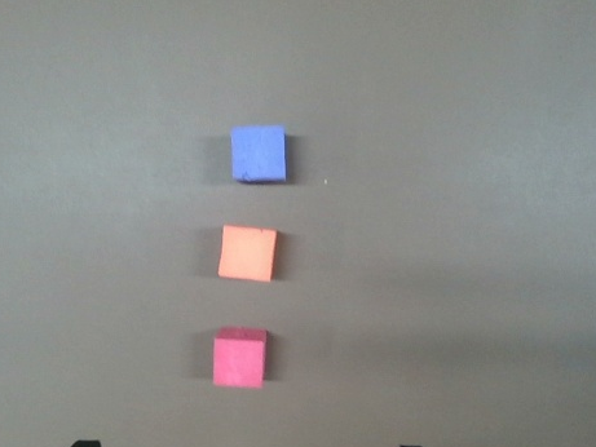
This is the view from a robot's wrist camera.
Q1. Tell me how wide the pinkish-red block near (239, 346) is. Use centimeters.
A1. About 6.1 cm across.

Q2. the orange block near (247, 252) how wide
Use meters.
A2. Probably around 0.061 m.

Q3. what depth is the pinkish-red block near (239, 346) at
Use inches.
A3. That's 24.0 in.

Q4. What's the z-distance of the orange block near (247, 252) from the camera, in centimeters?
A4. I'd say 59.6 cm.

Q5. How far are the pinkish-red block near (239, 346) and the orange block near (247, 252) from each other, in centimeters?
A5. Straight line: 11.5 cm.

